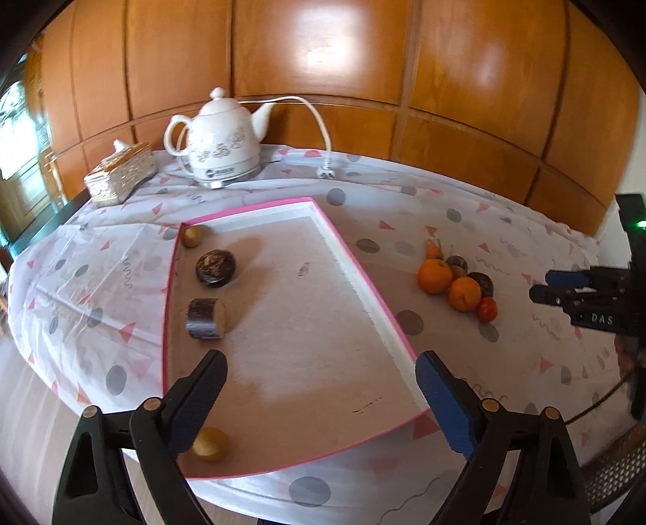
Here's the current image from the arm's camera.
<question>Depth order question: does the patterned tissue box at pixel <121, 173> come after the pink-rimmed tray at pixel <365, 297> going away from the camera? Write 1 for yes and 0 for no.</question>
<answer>1</answer>
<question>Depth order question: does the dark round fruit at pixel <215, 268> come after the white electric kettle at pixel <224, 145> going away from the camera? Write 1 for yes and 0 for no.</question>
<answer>0</answer>
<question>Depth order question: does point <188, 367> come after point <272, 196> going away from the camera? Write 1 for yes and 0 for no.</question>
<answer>0</answer>
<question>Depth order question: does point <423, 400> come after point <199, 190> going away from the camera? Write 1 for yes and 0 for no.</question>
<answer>0</answer>
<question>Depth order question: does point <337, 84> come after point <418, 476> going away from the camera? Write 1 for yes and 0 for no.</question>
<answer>1</answer>
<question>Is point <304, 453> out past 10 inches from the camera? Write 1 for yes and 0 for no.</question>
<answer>0</answer>
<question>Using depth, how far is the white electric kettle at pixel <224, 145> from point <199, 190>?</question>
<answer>~3.9 inches.</answer>
